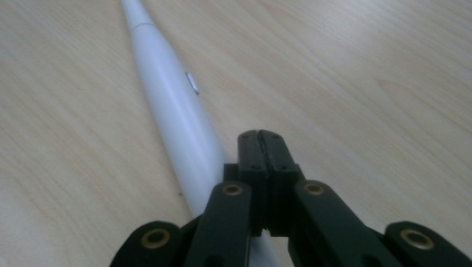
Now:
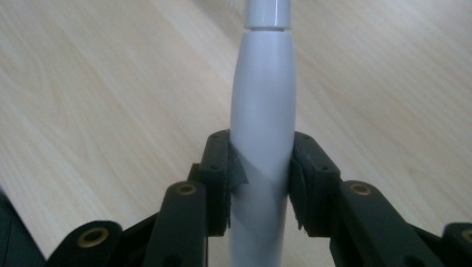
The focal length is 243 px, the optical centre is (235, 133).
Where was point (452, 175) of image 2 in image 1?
[429, 92]
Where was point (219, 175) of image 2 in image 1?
on the gripper
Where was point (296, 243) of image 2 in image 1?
hidden
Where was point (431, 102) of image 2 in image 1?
[389, 19]
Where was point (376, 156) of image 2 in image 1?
[338, 78]
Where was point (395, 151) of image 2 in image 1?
[359, 72]
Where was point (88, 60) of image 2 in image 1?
out of view
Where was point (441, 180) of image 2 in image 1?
[418, 99]
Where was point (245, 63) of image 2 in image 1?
moved
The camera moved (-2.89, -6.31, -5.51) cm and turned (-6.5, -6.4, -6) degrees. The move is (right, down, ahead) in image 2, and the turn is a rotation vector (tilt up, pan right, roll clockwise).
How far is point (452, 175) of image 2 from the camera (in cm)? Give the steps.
Same point in image 1: (429, 92)
Lens distortion: small
With the camera's turn undone = (429, 92) rotated by (6.5, 6.4, 6) degrees = (489, 82)
Shift in y = 82 - 175 = -93 px
Pixels from centre = 82 - 133 = -51 px
Depth = (focal length · move down - pixels from centre · move ahead) / shift = (243 · (-6.31) - (-51) · (-5.51)) / (-93) = (-1533.33 - 281.01) / (-93) = -1814.34 / (-93) = 19.5 cm
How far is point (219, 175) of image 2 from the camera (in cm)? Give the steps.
Same point in image 1: it moves with the camera, so can't triangulate
Depth by eye ≈ 7.2 cm
